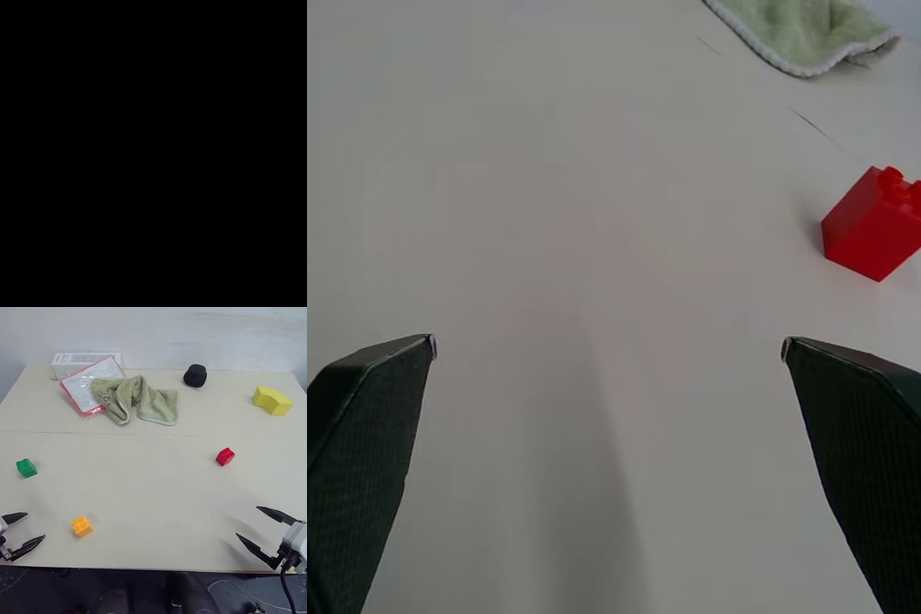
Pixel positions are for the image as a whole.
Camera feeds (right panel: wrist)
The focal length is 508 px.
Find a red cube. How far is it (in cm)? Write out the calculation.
Position in the image: (881, 221)
Edges: (848, 192), (911, 255)
Span in the image = √((911 − 848)² + (255 − 192)²) = 89 px
Actual span ≈ 4.2 cm
Distance from the camera = focal length × actual span / span in the image = 508 × 4.2 / 89 = 24.0 cm
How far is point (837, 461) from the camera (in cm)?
8.0
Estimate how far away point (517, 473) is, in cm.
13.2
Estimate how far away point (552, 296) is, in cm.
17.5
